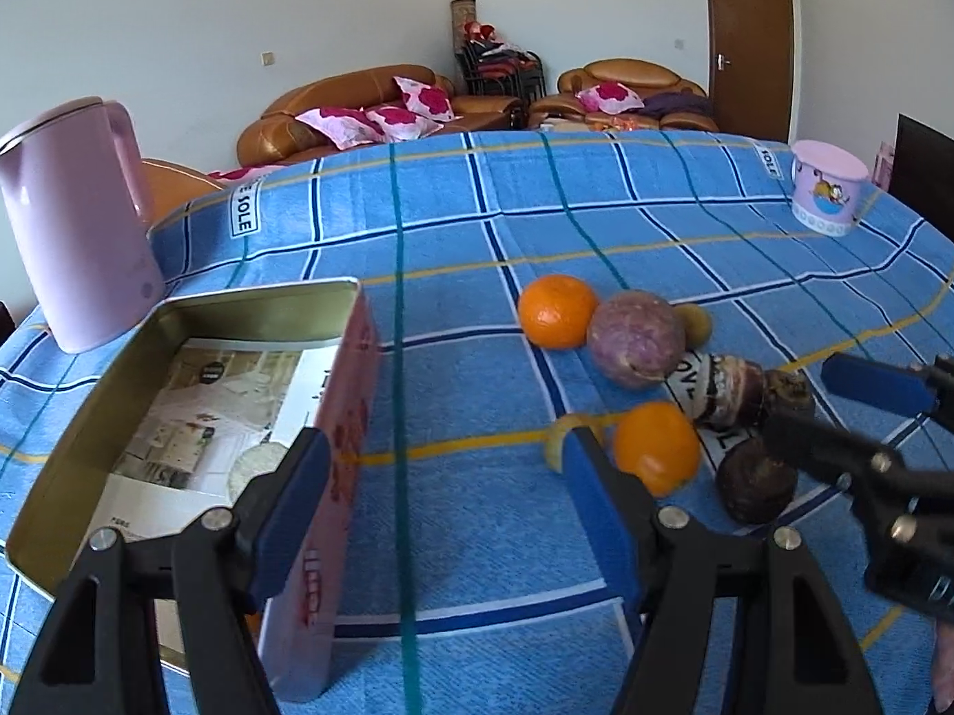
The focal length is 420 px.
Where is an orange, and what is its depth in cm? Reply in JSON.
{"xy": [557, 307], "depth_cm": 21.4}
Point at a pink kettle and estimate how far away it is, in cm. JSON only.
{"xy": [94, 257], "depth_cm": 26.7}
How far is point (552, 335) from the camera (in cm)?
21.7
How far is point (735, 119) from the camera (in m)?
2.962
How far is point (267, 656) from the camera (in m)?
0.079
